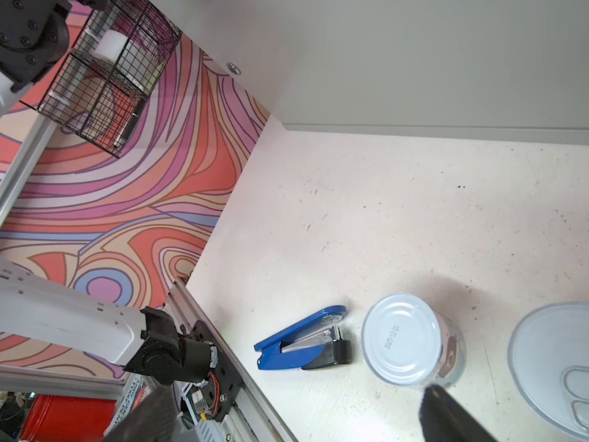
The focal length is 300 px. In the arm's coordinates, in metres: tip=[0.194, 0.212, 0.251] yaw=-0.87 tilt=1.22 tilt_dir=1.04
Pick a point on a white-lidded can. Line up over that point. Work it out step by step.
White-lidded can: at (412, 341)
Spot straight below the gripper: (489, 433)
Gap right in the image: about -0.025 m
Gap up in the image: about 0.062 m
Image right, in the arm's axes = (cos(yaw), sin(yaw)) = (cos(-0.87), sin(-0.87)) = (0.645, -0.764)
Image up, in the arm's axes = (-sin(yaw), cos(yaw)) = (0.764, 0.645)
Move = gap right * image right + gap up * image up = -0.025 * (0.645, -0.764) + 0.062 * (0.764, 0.645) = (0.031, 0.059) m
Goal = tip + move = (0.194, 0.212) + (0.031, 0.059) = (0.225, 0.271) m
Distance to move = sqrt(0.031^2 + 0.059^2) = 0.067 m
Lined up already (within 0.02 m)? 0.067 >= 0.02, so no
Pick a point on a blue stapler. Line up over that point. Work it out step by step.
Blue stapler: at (309, 346)
Spot straight below the gripper: (489, 433)
Gap right in the image: about -0.167 m
Gap up in the image: about 0.092 m
Image right, in the arm's axes = (cos(yaw), sin(yaw)) = (cos(-0.87), sin(-0.87)) = (0.645, -0.764)
Image up, in the arm's axes = (-sin(yaw), cos(yaw)) = (0.764, 0.645)
Move = gap right * image right + gap up * image up = -0.167 * (0.645, -0.764) + 0.092 * (0.764, 0.645) = (-0.037, 0.187) m
Goal = tip + move = (0.194, 0.212) + (-0.037, 0.187) = (0.157, 0.399) m
Distance to move = sqrt((-0.037)^2 + 0.187^2) = 0.191 m
Lined up already (within 0.02 m)? 0.191 >= 0.02, so no
